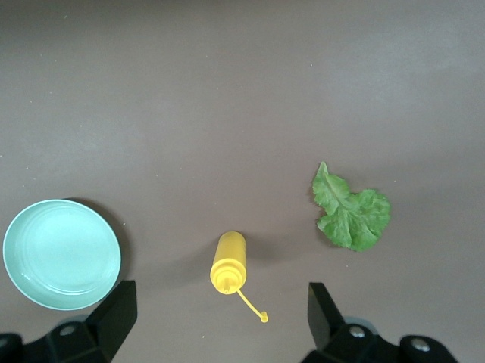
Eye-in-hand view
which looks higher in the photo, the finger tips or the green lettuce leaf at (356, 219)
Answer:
The green lettuce leaf at (356, 219).
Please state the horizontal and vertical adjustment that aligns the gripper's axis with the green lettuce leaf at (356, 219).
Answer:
Right: 20.9 cm, down: 4.5 cm.
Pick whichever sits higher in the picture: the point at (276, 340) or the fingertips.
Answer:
The fingertips.
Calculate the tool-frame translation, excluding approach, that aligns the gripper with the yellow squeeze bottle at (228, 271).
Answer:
Left: 0.8 cm, down: 7.7 cm.
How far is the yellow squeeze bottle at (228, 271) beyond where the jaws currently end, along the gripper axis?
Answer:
About 20.1 cm.
